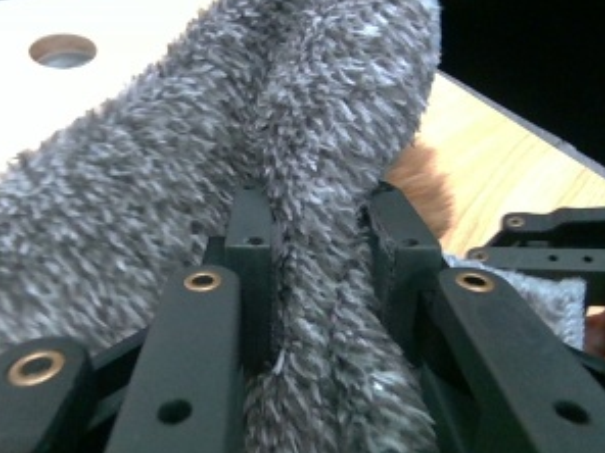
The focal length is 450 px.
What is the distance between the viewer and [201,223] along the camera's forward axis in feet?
0.363

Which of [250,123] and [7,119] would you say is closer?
[250,123]

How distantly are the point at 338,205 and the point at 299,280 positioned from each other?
1.8cm

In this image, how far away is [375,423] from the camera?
75 millimetres

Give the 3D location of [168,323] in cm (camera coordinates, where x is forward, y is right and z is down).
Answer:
(6.6, -2.0, 1.5)

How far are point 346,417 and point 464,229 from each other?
23.1 centimetres

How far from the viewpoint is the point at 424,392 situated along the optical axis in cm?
7.8

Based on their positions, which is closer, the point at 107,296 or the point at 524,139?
the point at 107,296

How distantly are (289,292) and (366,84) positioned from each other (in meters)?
0.048

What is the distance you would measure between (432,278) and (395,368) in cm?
1.8

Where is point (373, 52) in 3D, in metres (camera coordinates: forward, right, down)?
(0.098, 0.016, -0.039)

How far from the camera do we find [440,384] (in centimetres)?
7.5

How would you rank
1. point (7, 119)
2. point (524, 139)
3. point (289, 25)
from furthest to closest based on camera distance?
1. point (524, 139)
2. point (7, 119)
3. point (289, 25)

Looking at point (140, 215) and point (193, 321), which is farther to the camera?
point (140, 215)

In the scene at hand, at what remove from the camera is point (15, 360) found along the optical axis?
5.9 cm

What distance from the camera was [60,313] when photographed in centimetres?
9.6

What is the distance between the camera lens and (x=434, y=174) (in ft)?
1.030

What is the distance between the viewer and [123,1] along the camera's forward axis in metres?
0.385

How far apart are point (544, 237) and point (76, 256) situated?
153mm

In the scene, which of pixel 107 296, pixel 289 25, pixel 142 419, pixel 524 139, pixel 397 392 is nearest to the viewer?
pixel 142 419

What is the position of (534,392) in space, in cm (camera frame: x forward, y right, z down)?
(5.4, 2.8, 2.0)

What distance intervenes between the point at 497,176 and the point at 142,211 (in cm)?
28.4

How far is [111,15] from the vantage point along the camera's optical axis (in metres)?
0.368
